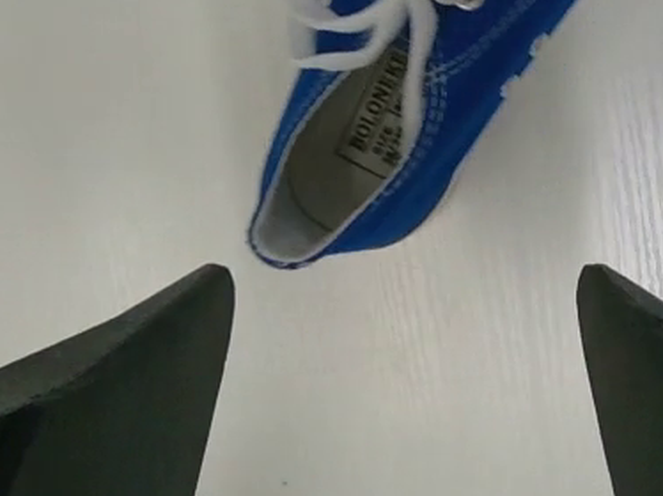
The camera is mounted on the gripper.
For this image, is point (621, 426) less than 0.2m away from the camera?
yes
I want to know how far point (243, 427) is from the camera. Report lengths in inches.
12.8in
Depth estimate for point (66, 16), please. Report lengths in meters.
0.308m
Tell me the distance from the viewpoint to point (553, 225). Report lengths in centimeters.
26.4cm
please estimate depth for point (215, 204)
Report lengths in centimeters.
30.5cm
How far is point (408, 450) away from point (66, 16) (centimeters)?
23.8cm
